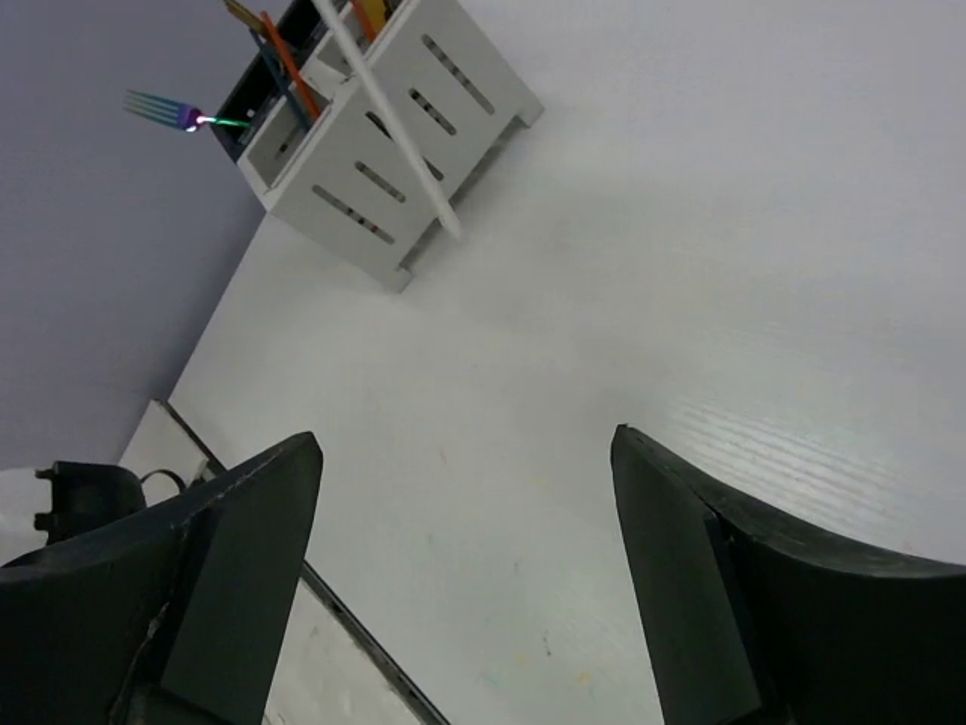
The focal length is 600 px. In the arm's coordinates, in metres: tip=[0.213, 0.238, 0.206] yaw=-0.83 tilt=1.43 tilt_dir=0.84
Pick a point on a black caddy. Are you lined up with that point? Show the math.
Black caddy: at (249, 124)
Spot straight below the gripper: (713, 562)
Offset right in the picture ≈ -0.251 m
Offset up in the picture ≈ 0.350 m
Picture right, in the arm's axes = (cos(yaw), sin(yaw)) = (cos(-0.83), sin(-0.83)) = (0.675, -0.738)
Picture up, in the arm's axes = (-sin(yaw), cos(yaw)) = (0.738, 0.675)
Move = offset right · picture right + offset up · picture up = -0.251 · (0.675, -0.738) + 0.350 · (0.738, 0.675) = (0.089, 0.421) m
Goal = tip + move = (0.213, 0.238) + (0.089, 0.421) = (0.302, 0.659) m
Length of the move = √(0.089² + 0.421²) = 0.430 m
Lined up (within 0.02 m)? 0.430 ≥ 0.02, so no
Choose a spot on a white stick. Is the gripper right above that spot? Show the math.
White stick: at (396, 129)
Spot straight below the gripper: (713, 562)
Offset right in the picture ≈ -0.121 m
Offset up in the picture ≈ 0.284 m
Picture right, in the arm's axes = (cos(yaw), sin(yaw)) = (cos(-0.83), sin(-0.83)) = (0.675, -0.738)
Picture up, in the arm's axes = (-sin(yaw), cos(yaw)) = (0.738, 0.675)
Move = offset right · picture right + offset up · picture up = -0.121 · (0.675, -0.738) + 0.284 · (0.738, 0.675) = (0.128, 0.281) m
Goal = tip + move = (0.213, 0.238) + (0.128, 0.281) = (0.341, 0.519) m
Length of the move = √(0.128² + 0.281²) = 0.309 m
Lined up (within 0.02 m)? 0.309 ≥ 0.02, so no
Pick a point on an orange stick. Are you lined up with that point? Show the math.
Orange stick: at (299, 85)
Spot straight below the gripper: (713, 562)
Offset right in the picture ≈ -0.187 m
Offset up in the picture ≈ 0.345 m
Picture right, in the arm's axes = (cos(yaw), sin(yaw)) = (cos(-0.83), sin(-0.83)) = (0.675, -0.738)
Picture up, in the arm's axes = (-sin(yaw), cos(yaw)) = (0.738, 0.675)
Move = offset right · picture right + offset up · picture up = -0.187 · (0.675, -0.738) + 0.345 · (0.738, 0.675) = (0.128, 0.371) m
Goal = tip + move = (0.213, 0.238) + (0.128, 0.371) = (0.341, 0.609) m
Length of the move = √(0.128² + 0.371²) = 0.392 m
Lined up (within 0.02 m)? 0.392 ≥ 0.02, so no
